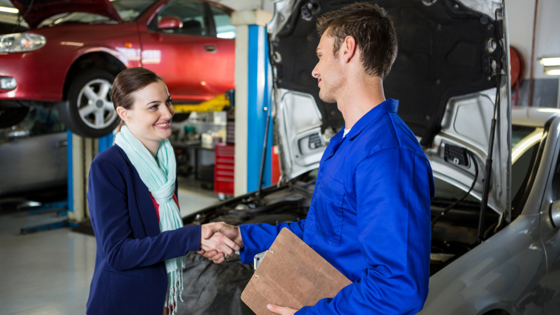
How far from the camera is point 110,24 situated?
3.82 m

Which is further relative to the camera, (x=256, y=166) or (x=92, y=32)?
(x=256, y=166)

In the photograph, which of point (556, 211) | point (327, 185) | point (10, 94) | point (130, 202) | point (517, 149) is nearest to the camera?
point (327, 185)

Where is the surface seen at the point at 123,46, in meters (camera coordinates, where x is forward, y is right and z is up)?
(3.80, -1.47, 1.04)

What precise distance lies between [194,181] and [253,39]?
4340 mm

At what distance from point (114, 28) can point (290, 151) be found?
2.21 meters

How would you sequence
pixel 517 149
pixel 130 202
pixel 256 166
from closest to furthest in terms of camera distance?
pixel 130 202 < pixel 517 149 < pixel 256 166

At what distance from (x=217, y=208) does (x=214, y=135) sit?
5356 millimetres

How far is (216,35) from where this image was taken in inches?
187

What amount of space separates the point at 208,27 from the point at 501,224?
154 inches

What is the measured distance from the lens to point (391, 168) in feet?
2.87

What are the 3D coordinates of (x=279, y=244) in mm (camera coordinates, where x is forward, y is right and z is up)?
(1095, -2, -235)

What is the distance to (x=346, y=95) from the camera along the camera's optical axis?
1.07m

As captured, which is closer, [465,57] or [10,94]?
[465,57]

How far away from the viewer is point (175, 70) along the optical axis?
13.8ft

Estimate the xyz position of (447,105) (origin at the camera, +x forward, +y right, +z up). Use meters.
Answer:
(2.04, 0.85, 0.26)

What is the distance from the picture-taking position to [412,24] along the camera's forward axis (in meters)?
1.89

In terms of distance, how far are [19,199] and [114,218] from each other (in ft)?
19.7

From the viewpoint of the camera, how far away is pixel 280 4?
2.23m

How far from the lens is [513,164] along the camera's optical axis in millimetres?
2199

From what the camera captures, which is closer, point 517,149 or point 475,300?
point 475,300

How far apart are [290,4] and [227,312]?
62.5 inches

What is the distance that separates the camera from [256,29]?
4.52 metres
